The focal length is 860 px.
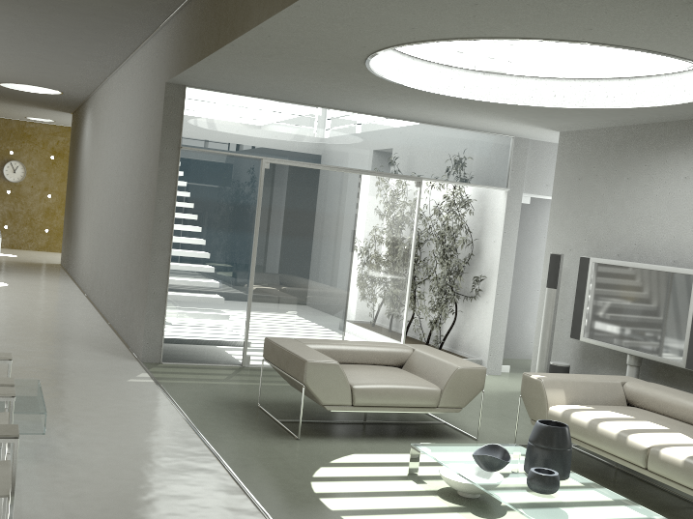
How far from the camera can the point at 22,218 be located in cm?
2187

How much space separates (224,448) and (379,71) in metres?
3.04

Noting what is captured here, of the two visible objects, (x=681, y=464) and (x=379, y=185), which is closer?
(x=681, y=464)

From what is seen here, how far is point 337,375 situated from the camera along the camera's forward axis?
606 centimetres

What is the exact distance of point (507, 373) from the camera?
10.0 m

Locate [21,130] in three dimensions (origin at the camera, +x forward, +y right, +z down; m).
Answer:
(21.70, -8.27, -3.27)

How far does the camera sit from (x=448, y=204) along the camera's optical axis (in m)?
10.2

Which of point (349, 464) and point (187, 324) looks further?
point (187, 324)

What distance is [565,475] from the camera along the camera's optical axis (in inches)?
195

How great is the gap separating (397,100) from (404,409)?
295 cm

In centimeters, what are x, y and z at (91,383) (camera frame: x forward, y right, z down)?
(710, -214, 104)

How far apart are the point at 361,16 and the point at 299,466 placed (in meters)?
2.74

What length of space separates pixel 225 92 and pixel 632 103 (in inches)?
148

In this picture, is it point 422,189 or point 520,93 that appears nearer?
point 520,93

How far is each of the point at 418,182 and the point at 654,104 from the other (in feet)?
9.72

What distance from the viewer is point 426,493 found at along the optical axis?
509cm

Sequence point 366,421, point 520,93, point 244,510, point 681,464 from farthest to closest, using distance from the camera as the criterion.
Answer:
1. point 520,93
2. point 366,421
3. point 681,464
4. point 244,510

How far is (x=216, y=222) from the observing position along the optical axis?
8451 mm

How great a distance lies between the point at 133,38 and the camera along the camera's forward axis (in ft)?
30.5

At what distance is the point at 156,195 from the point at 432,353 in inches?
124

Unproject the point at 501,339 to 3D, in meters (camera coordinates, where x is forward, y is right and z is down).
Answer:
(9.81, 1.76, 0.92)

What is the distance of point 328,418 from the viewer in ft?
22.1

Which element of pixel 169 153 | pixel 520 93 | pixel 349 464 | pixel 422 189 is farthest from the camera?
pixel 422 189
